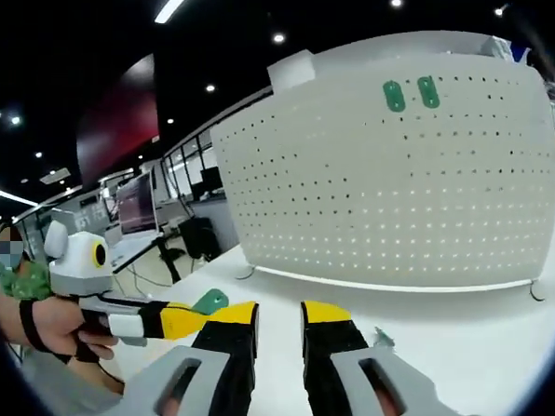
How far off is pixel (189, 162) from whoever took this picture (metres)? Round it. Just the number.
5.3
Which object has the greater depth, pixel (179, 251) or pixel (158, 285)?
pixel (179, 251)
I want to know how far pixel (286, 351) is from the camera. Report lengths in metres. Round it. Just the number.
0.2
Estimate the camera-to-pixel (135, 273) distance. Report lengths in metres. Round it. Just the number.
2.4
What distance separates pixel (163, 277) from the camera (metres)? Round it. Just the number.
2.2
